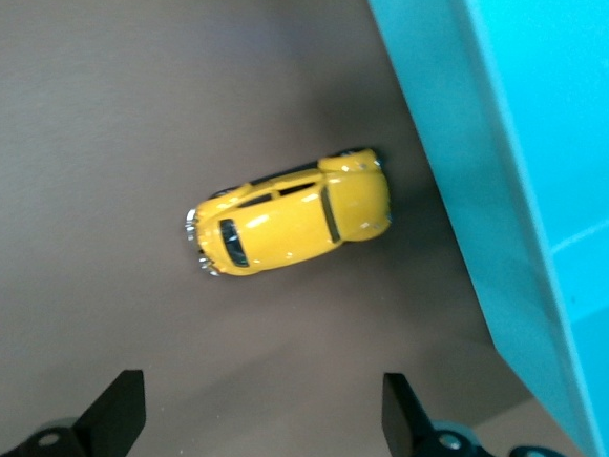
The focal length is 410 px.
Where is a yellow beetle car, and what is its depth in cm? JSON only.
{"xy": [290, 225], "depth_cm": 19.8}
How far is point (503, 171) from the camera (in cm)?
14.2
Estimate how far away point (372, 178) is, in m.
0.207
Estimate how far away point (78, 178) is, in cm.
20.9
